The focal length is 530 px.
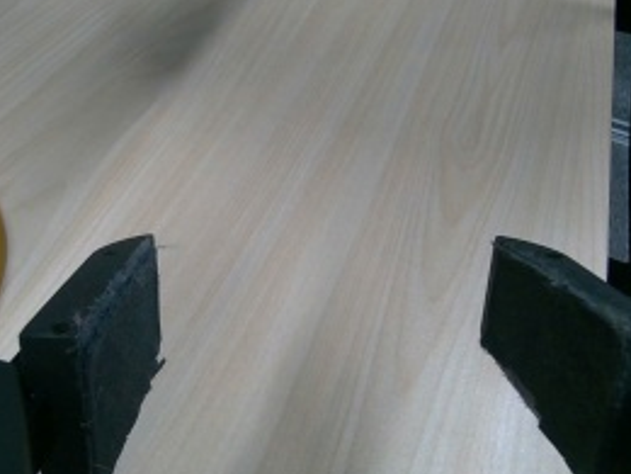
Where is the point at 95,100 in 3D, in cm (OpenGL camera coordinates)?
(-11.4, 7.1, -26.5)

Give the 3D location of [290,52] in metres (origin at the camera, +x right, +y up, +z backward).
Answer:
(-0.016, 0.108, -0.309)

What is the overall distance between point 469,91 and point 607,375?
0.258m

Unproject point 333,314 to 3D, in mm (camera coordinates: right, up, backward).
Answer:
(7, -30, -208)

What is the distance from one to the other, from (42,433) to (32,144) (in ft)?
0.698

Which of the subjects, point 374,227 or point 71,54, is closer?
point 374,227

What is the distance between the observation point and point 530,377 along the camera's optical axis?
0.300ft

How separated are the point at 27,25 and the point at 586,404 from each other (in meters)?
0.337

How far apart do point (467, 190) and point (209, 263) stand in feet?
0.418

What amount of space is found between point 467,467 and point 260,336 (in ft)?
0.275

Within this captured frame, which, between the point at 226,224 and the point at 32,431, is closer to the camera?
the point at 32,431

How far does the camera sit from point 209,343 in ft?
0.637

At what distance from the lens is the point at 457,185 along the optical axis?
10.20 inches

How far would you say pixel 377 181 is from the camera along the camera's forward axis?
255mm

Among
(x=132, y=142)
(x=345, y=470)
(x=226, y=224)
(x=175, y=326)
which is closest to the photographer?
(x=345, y=470)

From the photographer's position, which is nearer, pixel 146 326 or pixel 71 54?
pixel 146 326

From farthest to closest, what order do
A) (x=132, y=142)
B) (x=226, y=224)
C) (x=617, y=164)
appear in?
(x=617, y=164)
(x=132, y=142)
(x=226, y=224)

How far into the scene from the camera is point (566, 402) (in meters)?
0.082

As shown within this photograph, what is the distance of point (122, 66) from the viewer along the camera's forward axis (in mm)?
285

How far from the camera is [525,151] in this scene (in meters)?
0.280

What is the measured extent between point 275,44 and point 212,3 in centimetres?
5.8

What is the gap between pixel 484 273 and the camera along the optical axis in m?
0.230

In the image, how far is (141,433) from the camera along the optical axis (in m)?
0.172
